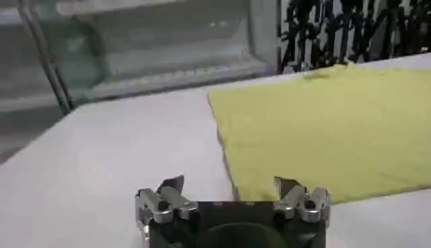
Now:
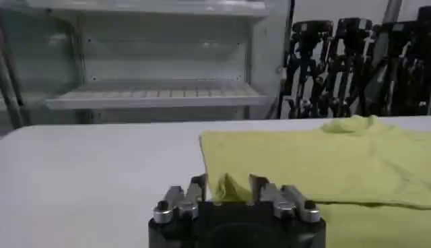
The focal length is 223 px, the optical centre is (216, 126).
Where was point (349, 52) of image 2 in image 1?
[346, 9]
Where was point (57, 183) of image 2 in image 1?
[118, 129]
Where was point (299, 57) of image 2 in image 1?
[297, 23]
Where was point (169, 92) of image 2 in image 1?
[182, 72]
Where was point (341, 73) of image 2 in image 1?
[340, 32]
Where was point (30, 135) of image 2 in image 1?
[89, 110]
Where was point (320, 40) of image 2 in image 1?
[314, 4]
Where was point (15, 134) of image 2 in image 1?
[79, 110]
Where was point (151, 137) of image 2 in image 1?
[172, 100]
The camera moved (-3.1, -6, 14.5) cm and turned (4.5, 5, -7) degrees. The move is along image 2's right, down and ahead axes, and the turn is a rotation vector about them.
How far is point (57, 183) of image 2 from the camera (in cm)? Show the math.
Match in image 1: (118, 129)
Lens distortion: small
Without the rotation = (118, 129) rotated by (-4.5, -5, 7) degrees = (93, 133)
Shift in y = 133 − 183 = -50 px
Pixels from centre = 133 − 126 = 7 px
Depth = (focal length × move down − pixels from centre × move ahead) / shift = (223 × (-6) − 7 × 14.5) / (-50) = (-1338 − 101.5) / (-50) = -1439.5 / (-50) = 28.8 cm
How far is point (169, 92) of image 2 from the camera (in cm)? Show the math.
Match in image 1: (182, 72)
Lens distortion: small
Without the rotation = (182, 72) rotated by (-4.5, -5, 7) degrees = (168, 85)
Shift in y = 85 − 92 = -7 px, too small to triangulate
Estimated depth ≈ 100.6 cm
